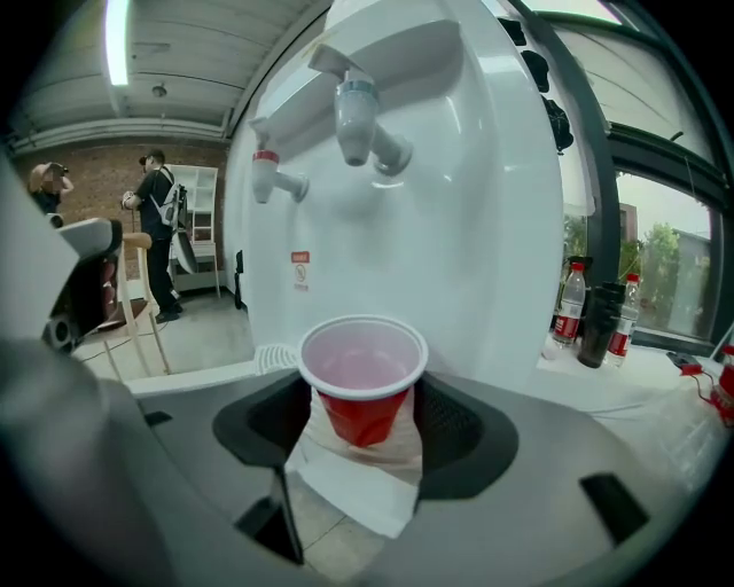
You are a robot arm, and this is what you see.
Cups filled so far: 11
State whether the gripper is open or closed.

The gripper is closed around a cup.

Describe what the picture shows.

A gripper holds a red and white cup in front of a white water dispenser with two taps, with people in the room on the left and bottles by a window on the right.

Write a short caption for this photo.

Gripper holding a cup at a water dispenser

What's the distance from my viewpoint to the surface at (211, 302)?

roughly 170.8 centimetres

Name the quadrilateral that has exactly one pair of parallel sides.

A trapezoid (trapezium in British English)

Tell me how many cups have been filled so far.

11 cups have been filled so far.

